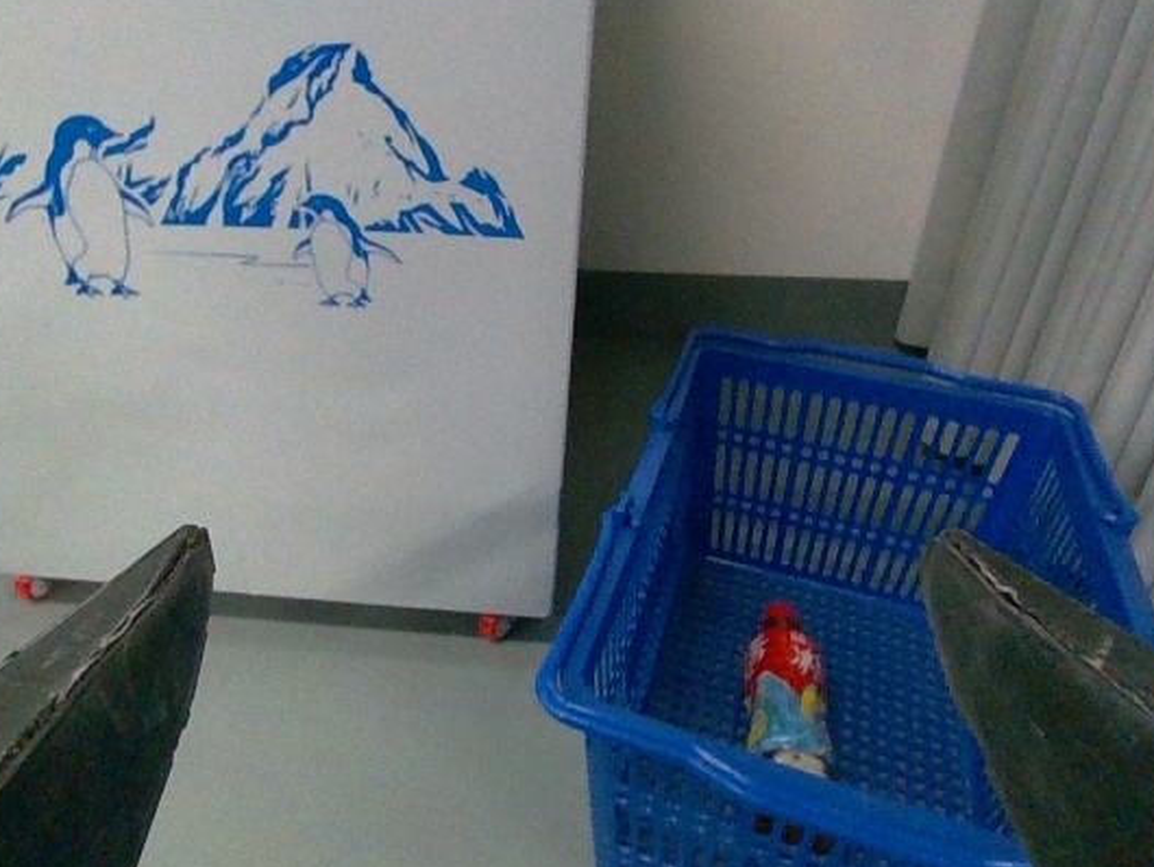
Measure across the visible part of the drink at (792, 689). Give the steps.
True span ≈ 5.8 cm
Edge pixels: (745, 689), (824, 689)
Span in the image = 824 - 745 = 79 px
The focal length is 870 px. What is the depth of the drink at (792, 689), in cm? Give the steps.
Depth = focal length · true span / span in the image = 870 · 5.8 / 79 = 63.9 cm
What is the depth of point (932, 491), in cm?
75.0
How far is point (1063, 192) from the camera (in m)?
0.82
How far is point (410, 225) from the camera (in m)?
0.59
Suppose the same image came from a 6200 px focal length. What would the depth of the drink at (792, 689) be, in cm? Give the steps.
Depth = focal length · true span / span in the image = 6200 · 5.8 / 79 = 455.2 cm
